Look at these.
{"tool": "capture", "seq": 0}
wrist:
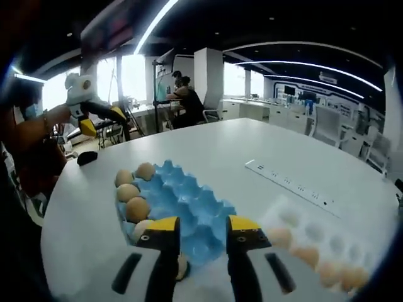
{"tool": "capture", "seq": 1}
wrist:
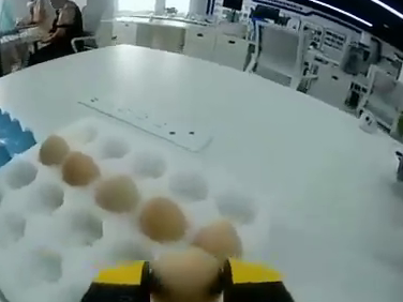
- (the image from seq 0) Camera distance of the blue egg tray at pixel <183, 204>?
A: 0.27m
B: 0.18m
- B
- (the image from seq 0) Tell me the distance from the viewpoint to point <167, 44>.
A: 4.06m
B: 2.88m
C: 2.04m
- B
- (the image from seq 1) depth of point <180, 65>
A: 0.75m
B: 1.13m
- A
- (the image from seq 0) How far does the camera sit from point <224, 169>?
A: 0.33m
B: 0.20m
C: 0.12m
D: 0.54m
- A
